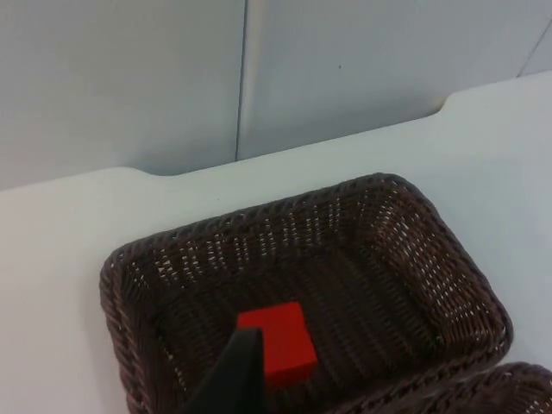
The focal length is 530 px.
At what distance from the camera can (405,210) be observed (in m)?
0.489

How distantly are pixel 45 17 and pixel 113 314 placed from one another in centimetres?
22.7

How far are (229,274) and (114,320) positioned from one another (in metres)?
0.118

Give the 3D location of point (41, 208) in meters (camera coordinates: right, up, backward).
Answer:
(-0.228, 0.008, -0.512)

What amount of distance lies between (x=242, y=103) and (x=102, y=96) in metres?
0.142

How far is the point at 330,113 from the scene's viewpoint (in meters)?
0.623

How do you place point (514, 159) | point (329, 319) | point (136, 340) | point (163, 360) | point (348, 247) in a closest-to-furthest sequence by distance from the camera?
point (136, 340), point (163, 360), point (329, 319), point (348, 247), point (514, 159)

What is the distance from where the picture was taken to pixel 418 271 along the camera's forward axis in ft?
1.581

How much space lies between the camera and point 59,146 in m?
0.502

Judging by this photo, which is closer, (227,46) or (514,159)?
(227,46)

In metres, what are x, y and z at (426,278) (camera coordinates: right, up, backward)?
(0.132, -0.055, -0.477)

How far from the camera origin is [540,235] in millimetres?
563

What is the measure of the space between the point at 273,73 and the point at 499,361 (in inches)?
18.63

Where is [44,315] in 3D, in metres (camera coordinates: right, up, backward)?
(-0.199, -0.084, -0.452)

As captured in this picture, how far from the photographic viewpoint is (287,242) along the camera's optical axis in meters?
0.482

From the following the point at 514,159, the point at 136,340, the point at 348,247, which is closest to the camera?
the point at 136,340

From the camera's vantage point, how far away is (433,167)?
0.601 metres

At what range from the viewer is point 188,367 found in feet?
1.392

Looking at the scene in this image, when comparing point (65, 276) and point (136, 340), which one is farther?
point (65, 276)

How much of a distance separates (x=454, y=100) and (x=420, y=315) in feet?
1.053

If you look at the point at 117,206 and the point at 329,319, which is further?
the point at 117,206

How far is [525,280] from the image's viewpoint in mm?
528

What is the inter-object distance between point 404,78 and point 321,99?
0.358 ft
